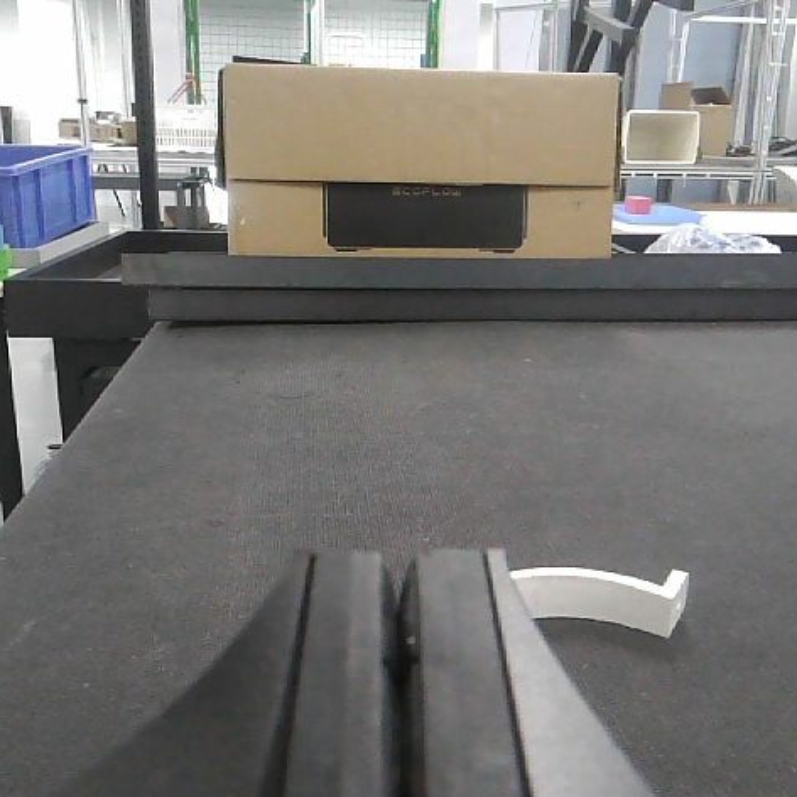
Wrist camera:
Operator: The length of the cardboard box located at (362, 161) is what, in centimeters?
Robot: 45.2 cm.
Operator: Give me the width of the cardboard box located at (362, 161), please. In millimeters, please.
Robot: 207 mm.
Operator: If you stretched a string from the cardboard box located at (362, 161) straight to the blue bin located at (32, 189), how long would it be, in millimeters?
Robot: 826 mm.
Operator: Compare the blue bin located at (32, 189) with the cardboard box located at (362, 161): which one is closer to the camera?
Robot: The cardboard box.
